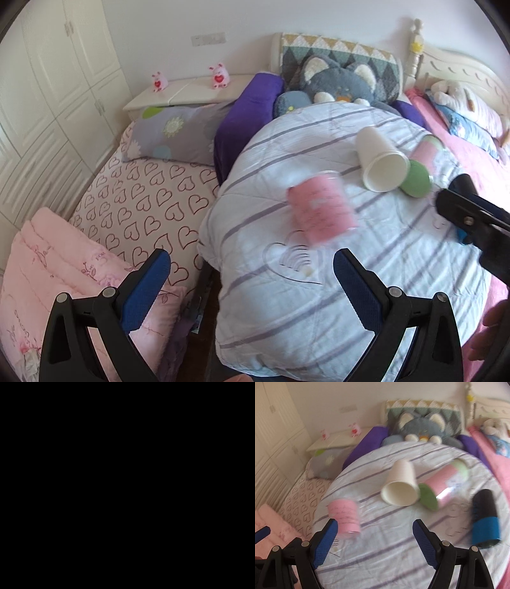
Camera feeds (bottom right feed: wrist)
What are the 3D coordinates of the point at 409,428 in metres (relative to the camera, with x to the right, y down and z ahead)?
(0.214, -0.438, 0.780)

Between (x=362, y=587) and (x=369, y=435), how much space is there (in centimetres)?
90.7

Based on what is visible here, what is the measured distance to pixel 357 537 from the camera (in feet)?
0.69

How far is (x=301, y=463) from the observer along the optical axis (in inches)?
60.15

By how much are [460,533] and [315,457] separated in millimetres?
1344

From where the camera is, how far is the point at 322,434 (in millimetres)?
1294

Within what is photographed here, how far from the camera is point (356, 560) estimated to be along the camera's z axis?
178 millimetres

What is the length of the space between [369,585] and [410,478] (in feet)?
0.69

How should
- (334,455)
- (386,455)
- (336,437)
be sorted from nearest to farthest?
(386,455) → (334,455) → (336,437)

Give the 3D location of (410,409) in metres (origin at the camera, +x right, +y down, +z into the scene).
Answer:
(0.247, -0.640, 0.793)

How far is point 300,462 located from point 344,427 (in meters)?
0.95

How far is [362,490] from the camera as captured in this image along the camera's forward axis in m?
0.29

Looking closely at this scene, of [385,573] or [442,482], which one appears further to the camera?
[442,482]

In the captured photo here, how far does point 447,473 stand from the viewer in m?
0.20

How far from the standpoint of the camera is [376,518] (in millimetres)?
234

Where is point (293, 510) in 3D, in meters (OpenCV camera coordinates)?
(-0.872, 0.232, 0.860)

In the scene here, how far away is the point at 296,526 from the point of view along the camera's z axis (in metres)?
0.73

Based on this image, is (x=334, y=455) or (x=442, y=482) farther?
(x=334, y=455)

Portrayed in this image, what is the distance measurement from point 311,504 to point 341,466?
43.1 cm

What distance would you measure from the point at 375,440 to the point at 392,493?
66.5 centimetres

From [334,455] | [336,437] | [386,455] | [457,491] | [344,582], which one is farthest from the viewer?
[336,437]

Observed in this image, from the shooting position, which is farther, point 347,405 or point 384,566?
point 347,405

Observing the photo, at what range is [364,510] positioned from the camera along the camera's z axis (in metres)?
0.25
